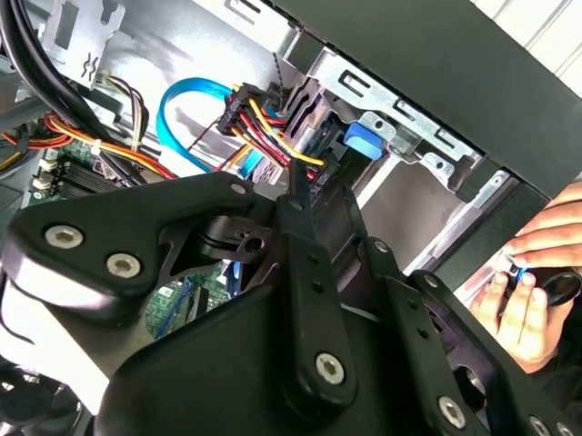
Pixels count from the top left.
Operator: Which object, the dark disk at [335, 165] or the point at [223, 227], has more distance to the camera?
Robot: The dark disk at [335, 165]
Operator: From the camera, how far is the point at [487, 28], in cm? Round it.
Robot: 12 centimeters
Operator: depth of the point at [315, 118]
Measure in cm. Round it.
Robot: 17 centimeters
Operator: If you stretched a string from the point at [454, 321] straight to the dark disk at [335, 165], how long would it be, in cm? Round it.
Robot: 8 centimeters
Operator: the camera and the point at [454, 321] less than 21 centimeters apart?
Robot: Yep
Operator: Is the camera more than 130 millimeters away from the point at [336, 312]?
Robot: Nope
